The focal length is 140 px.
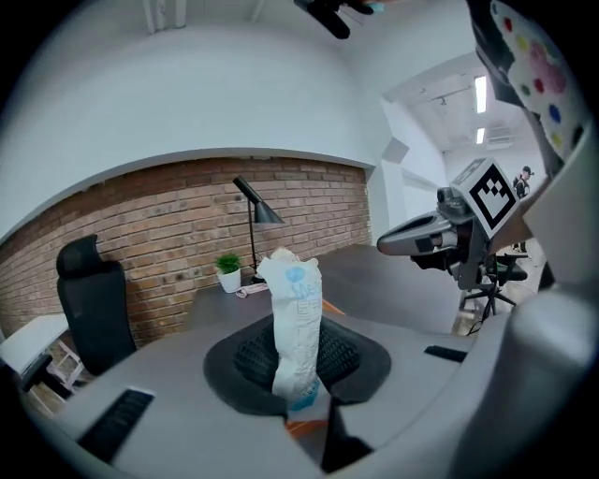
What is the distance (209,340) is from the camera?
0.313 meters

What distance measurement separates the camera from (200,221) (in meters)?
0.653

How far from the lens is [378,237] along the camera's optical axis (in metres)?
1.258

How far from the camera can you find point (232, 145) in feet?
1.884

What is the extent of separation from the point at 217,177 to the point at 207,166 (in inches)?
3.46

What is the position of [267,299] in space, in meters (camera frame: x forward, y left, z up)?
(0.521, 0.125, -0.238)

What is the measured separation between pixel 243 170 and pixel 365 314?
2.912 feet

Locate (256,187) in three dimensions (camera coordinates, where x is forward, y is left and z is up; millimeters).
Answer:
(785, 248, 304)

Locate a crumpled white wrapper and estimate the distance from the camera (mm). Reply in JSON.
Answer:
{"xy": [294, 318], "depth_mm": 74}

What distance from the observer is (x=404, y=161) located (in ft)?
5.034

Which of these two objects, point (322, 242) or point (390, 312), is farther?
point (322, 242)

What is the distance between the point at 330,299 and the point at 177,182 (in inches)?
35.81

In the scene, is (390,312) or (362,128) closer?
(390,312)

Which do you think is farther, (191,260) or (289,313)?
(191,260)

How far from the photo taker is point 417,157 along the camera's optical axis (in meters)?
1.791

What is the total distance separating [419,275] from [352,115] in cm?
132.8

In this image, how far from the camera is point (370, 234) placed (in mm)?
1318

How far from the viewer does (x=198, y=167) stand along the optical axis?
620 mm
